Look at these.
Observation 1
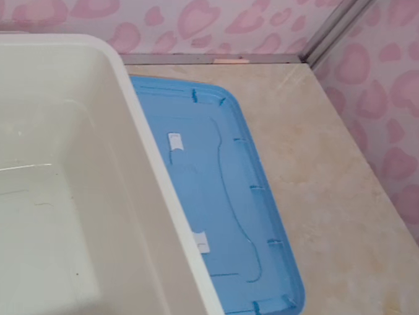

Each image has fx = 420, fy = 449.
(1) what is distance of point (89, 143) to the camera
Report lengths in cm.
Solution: About 41.3 centimeters
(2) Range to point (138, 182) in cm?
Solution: About 34.4 centimeters
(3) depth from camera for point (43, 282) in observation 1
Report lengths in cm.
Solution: About 40.1 centimeters
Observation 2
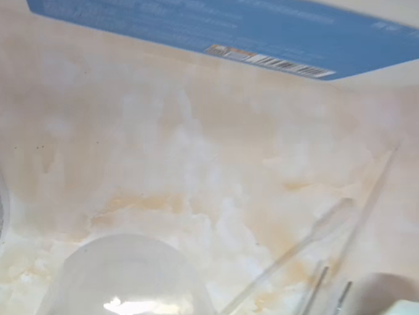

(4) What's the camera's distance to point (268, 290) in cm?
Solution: About 28.4 centimeters
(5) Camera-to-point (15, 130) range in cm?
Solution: About 23.0 centimeters
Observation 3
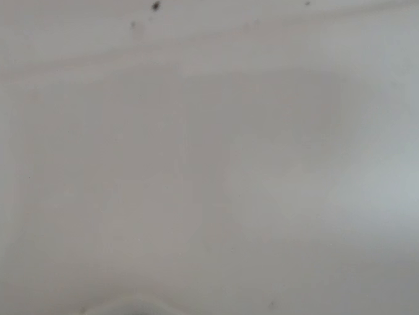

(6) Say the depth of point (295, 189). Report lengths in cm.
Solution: About 9.4 centimeters
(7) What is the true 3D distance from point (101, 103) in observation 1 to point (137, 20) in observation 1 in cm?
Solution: About 27.3 centimeters
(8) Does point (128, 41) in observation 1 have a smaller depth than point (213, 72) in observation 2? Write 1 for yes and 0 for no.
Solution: 0
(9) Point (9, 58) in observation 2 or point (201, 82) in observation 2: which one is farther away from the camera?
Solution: Point (201, 82) in observation 2
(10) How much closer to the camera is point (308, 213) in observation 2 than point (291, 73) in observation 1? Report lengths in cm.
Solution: 51.4 centimeters
